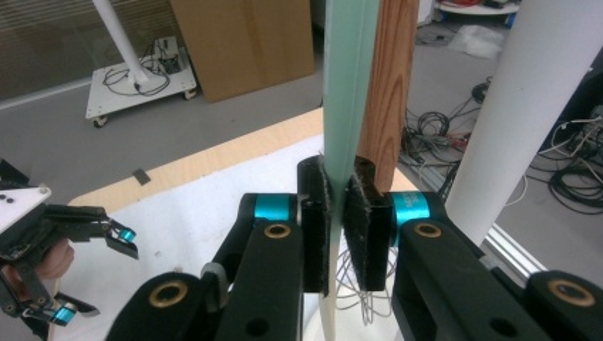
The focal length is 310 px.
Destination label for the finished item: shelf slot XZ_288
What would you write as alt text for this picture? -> A black robotic gripper holds a pale green item upright over a table in a room with cables on the floor.
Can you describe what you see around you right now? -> I see my black gripper fingers closed around a flat, pale green item above a table with a white surface. Another black gripper with blue bands is on the left, with part of a hand near it. Beyond the table are a grey floor, a large brown cardboard panel or box, a white wheeled base and tangled cables.
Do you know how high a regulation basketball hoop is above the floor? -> A regulation basketball hoop is 10 feet, or about 3.05 metres, above the floor.
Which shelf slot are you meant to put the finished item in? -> Shelf slot XZ_288
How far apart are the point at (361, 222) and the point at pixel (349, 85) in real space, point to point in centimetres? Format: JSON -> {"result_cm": 4}
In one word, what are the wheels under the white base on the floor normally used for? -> Rolling
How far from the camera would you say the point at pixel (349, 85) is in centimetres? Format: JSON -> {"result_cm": 8}
